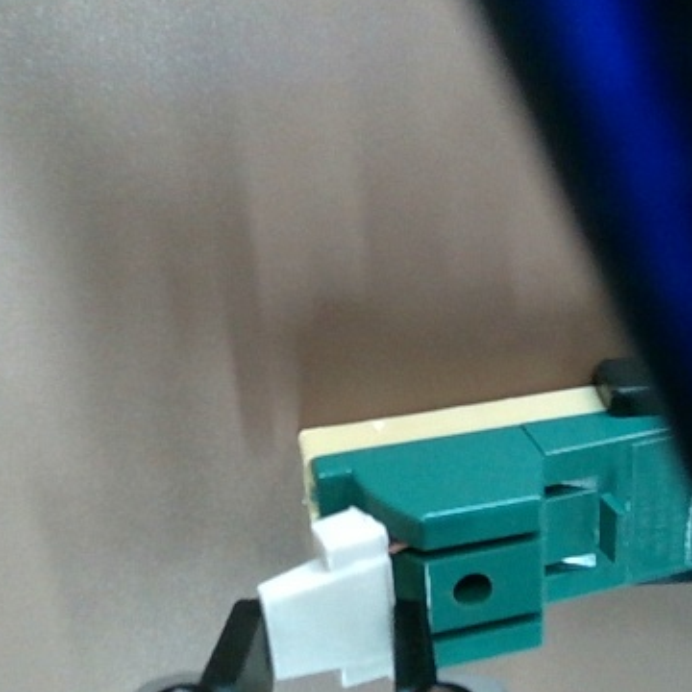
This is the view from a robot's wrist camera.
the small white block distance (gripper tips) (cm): 2.1
